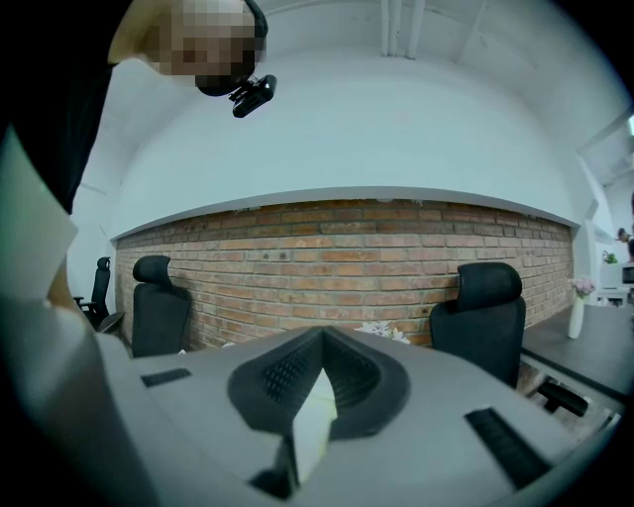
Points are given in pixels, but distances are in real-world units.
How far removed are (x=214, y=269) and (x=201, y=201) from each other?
0.367 m

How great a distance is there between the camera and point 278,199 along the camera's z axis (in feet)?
1.970

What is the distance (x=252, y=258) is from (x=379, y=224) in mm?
607

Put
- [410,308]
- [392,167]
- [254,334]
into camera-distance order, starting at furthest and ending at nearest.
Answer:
[254,334] → [410,308] → [392,167]

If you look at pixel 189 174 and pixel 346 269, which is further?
pixel 189 174

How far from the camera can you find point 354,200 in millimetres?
640

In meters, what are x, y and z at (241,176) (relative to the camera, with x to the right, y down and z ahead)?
(-0.359, -0.332, 0.591)

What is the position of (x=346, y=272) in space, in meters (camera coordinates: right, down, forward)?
(0.105, 0.094, 0.605)

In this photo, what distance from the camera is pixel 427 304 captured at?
1.747 feet

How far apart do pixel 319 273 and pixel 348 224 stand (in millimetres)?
244

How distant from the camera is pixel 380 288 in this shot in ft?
1.880

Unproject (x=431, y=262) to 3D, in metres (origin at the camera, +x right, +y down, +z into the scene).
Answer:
(0.471, 0.055, 0.552)

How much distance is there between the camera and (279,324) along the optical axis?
617mm

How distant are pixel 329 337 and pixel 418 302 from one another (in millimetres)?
616

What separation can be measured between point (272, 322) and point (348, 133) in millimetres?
895

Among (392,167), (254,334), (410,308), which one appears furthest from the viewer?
(254,334)

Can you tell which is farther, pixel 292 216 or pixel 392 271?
pixel 292 216

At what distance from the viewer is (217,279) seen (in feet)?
2.309

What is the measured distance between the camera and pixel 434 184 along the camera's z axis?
454mm

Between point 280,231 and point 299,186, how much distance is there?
0.233m

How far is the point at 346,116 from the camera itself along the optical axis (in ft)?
1.816

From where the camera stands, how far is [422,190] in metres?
0.482

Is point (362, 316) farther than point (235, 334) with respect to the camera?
No
